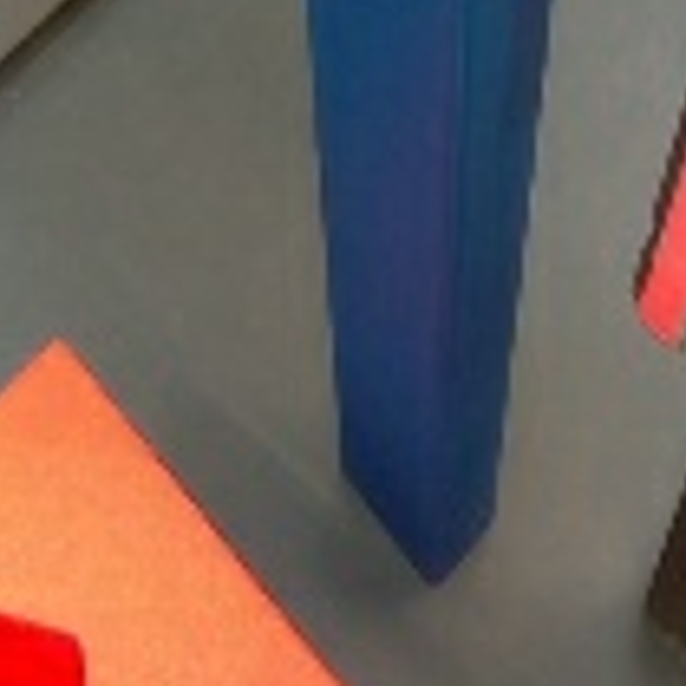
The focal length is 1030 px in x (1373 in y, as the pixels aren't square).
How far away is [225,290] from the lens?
10.48 inches

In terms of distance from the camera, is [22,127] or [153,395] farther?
[22,127]

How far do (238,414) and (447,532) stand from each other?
62 millimetres

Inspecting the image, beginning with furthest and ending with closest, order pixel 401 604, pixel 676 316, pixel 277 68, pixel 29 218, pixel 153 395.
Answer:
1. pixel 277 68
2. pixel 29 218
3. pixel 153 395
4. pixel 401 604
5. pixel 676 316

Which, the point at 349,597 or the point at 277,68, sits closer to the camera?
the point at 349,597

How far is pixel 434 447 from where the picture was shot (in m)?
0.190

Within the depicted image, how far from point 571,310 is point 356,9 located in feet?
0.448

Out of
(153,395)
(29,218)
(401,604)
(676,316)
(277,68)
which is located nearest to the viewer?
(676,316)

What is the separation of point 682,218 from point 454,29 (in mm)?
33

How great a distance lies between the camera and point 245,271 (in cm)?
26.8

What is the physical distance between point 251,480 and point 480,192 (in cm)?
11.1

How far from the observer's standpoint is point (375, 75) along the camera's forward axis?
141 mm

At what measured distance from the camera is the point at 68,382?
0.646 feet

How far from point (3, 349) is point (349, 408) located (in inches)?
3.93

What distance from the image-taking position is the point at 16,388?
19.7 cm

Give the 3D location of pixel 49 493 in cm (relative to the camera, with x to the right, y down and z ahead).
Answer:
(-5.3, 2.0, 18.7)

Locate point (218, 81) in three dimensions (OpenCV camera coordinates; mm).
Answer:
(-36, -58, 298)

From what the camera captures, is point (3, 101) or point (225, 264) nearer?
point (225, 264)

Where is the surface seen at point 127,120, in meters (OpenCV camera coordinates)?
(-0.062, -0.048, 0.293)

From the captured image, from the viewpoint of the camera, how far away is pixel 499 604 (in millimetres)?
227

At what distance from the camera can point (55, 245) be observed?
0.275 metres

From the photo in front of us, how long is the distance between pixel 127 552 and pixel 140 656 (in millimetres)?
15

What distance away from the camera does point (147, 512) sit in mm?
184
